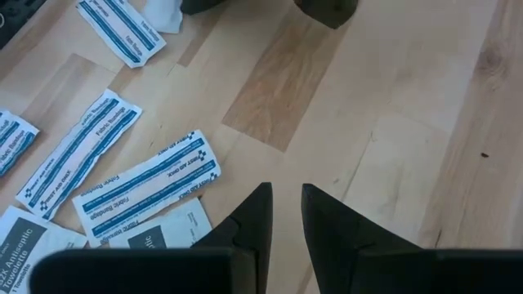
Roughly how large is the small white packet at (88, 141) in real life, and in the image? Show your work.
Actual span ~ 8.8 cm
Opposite edges: (30, 210), (124, 100)
Span in the image = sqrt((124 - 30)**2 + (210 - 100)**2) = 145 px
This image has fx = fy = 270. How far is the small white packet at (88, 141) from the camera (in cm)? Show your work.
Distance from the camera = focal length * actual span / span in the image = 270 * 8.8 / 145 = 16.4 cm
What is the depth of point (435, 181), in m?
0.153
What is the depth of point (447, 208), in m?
0.148
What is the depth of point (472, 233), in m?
0.143
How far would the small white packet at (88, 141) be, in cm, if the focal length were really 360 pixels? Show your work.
Distance from the camera = focal length * actual span / span in the image = 360 * 8.8 / 145 = 21.8 cm
